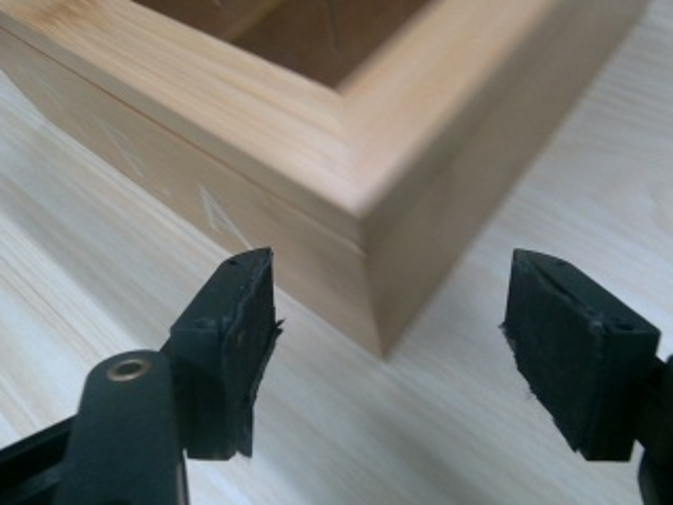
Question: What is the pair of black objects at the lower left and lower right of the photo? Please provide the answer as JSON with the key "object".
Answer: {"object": "gripper fingers"}

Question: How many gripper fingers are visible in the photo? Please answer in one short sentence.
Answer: There are two gripper fingers visible.

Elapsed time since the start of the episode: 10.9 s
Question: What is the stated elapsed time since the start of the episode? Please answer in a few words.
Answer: 10.9 s

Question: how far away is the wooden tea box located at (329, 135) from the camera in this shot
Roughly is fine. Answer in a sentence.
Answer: I'd say 10cm.

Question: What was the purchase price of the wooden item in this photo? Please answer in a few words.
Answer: Cannot be determined from the photo.

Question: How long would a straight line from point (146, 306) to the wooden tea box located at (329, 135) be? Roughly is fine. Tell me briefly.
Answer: 12cm

